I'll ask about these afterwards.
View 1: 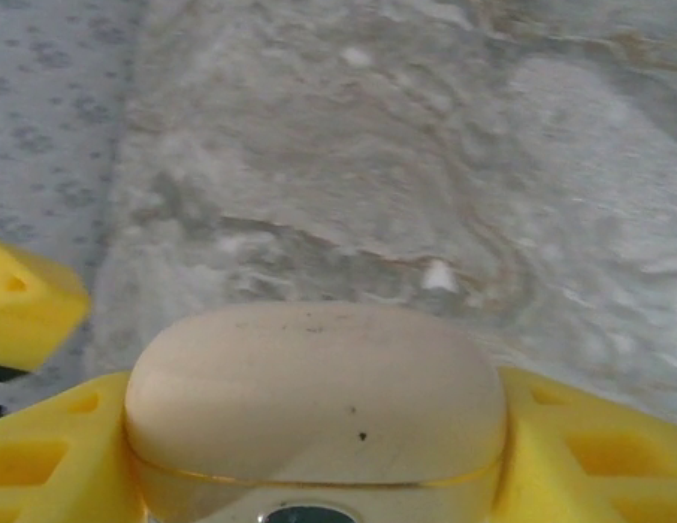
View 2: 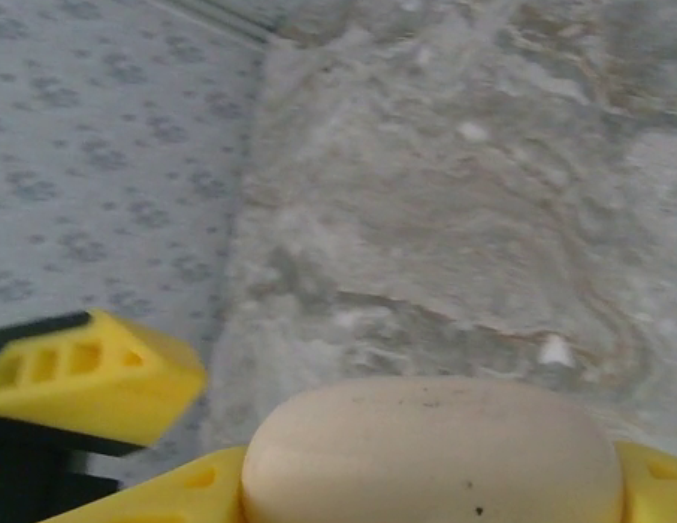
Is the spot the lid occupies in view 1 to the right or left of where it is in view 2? left
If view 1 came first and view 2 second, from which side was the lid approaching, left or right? left
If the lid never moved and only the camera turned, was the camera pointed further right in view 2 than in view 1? no
